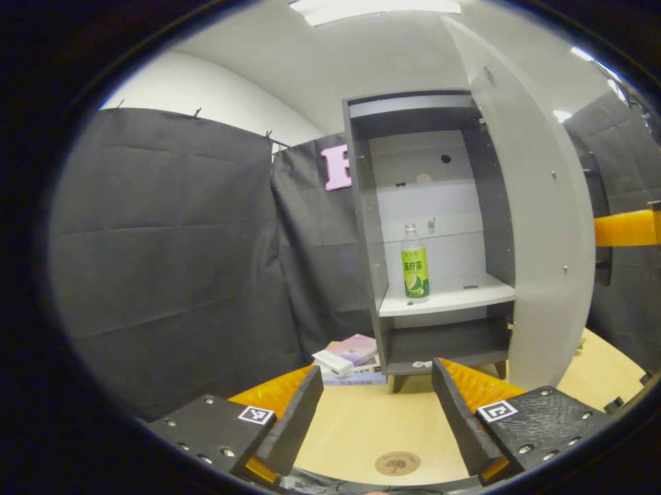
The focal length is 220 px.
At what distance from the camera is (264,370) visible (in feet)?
3.213

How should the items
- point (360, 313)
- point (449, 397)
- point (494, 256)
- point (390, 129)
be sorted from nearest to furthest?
point (449, 397), point (494, 256), point (390, 129), point (360, 313)

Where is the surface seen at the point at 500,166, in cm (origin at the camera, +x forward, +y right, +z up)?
(37.8, 39.9, 23.0)

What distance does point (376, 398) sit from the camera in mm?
536

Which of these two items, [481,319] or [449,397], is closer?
[449,397]

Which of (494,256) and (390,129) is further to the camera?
(390,129)

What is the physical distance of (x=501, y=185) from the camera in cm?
40.9

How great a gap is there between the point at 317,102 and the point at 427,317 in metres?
3.159

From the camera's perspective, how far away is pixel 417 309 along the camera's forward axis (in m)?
0.479

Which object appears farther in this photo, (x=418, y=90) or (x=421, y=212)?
(x=421, y=212)

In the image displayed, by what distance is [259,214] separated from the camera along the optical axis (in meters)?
1.250

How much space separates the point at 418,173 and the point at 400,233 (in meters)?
0.260

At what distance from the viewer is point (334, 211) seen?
1232mm

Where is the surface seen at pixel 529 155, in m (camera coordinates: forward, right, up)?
(0.243, 0.352, 0.200)

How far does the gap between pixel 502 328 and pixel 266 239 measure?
4.021ft

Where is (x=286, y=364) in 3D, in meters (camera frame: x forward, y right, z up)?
(1.094, -0.288, -0.760)

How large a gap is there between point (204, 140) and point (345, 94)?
223.2cm

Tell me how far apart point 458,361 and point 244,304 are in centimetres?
97.2

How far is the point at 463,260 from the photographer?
0.675 metres

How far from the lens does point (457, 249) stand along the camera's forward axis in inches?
26.77

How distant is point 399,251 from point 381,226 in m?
0.121

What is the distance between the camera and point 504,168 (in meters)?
0.359

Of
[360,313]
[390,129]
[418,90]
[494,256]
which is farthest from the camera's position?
[360,313]
